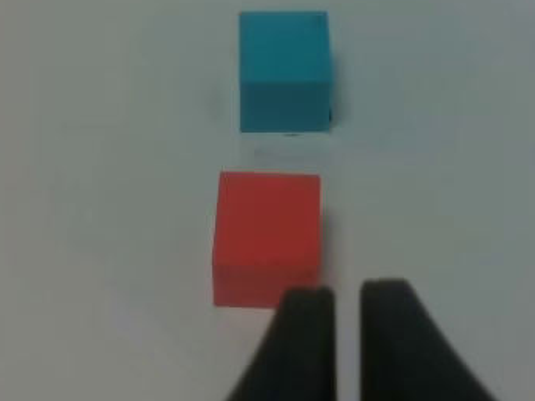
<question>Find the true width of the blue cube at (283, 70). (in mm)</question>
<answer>It measures about 41 millimetres.</answer>
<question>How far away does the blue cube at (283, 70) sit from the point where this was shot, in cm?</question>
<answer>41.2 centimetres or so.</answer>
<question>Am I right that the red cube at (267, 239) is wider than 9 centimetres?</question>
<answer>no</answer>
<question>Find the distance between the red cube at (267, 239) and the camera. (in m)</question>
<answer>Roughly 0.362 metres.</answer>
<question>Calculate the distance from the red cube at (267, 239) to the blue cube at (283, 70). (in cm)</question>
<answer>It's about 8.3 centimetres.</answer>
